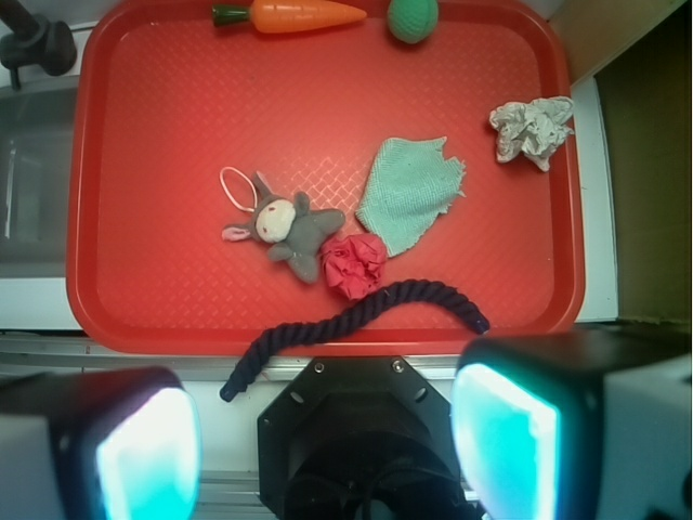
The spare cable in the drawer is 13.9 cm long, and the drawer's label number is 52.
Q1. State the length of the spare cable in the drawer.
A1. 13.9 cm

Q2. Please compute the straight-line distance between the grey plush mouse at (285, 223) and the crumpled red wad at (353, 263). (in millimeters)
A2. roughly 56 mm

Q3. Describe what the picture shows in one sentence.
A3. A gripper is above a red tray holding a toy carrot, a green ball, a small plush donkey, a teal cloth, crumpled paper and a dark rope.

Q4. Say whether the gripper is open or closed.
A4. The gripper is open.

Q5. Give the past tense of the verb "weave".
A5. Wove

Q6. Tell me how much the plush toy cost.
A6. The photo can't tell me its price.

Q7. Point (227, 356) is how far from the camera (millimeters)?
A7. roughly 280 mm

